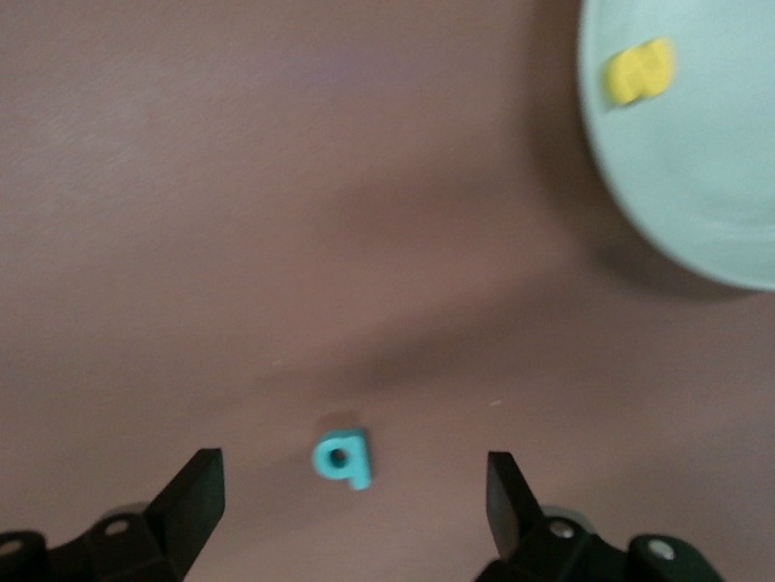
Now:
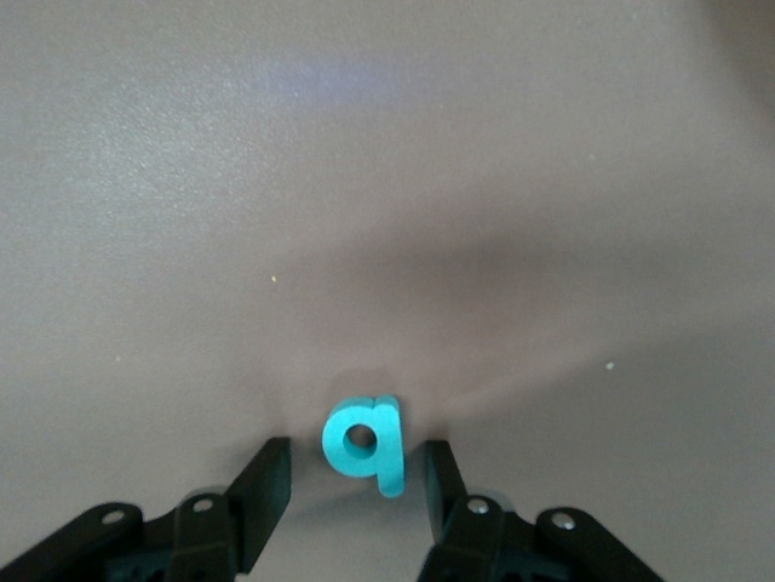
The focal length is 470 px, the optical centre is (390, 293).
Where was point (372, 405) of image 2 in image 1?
[346, 436]
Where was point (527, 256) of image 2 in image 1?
[442, 341]
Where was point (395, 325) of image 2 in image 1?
[358, 386]
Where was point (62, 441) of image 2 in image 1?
[142, 466]
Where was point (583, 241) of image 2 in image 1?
[477, 330]
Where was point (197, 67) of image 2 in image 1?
[218, 233]
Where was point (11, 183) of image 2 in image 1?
[98, 309]
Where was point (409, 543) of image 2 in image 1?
[375, 516]
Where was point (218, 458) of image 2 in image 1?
[247, 471]
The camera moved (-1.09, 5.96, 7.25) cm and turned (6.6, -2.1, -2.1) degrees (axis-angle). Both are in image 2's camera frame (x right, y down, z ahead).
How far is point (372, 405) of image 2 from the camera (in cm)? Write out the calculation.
Match in image 1: (346, 436)
Lens distortion: small
With the camera's turn undone = (346, 436) rotated by (-6.6, 2.1, 2.1) degrees = (355, 496)
Disparity in y = 496 - 405 = 91 px
Pixels from centre = 496 - 293 = 203 px
Depth = (focal length × move down - pixels from centre × move ahead) / disparity = (470 × 5.96 - 203 × 7.25) / 91 = (2801.2 - 1471.75) / 91 = 1329.45 / 91 = 14.6 cm
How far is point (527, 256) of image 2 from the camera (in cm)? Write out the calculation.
Match in image 1: (442, 341)
Lens distortion: small
With the camera's turn undone = (442, 341) rotated by (-6.6, 2.1, 2.1) degrees = (458, 399)
Disparity in y = 399 - 256 = 143 px
Pixels from centre = 399 - 293 = 106 px
Depth = (focal length × move down - pixels from centre × move ahead) / disparity = (470 × 5.96 - 106 × 7.25) / 143 = (2801.2 - 768.5) / 143 = 2032.7 / 143 = 14.2 cm
